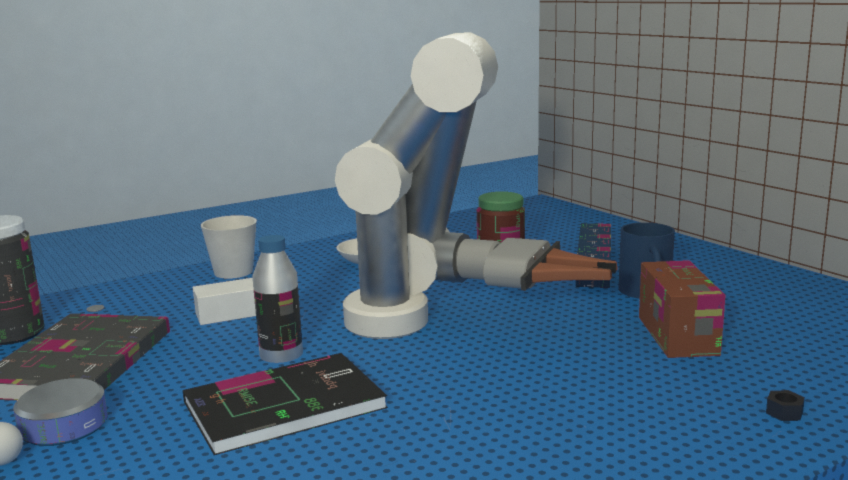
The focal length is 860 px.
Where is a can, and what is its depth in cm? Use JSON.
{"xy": [60, 411], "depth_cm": 83.3}
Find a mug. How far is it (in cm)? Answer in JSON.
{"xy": [642, 252], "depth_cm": 115.0}
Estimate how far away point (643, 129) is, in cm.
147.9
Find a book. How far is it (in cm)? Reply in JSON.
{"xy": [281, 402], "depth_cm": 88.0}
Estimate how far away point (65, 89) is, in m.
3.886
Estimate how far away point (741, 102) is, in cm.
130.3
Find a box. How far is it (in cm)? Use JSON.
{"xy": [681, 309], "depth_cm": 97.0}
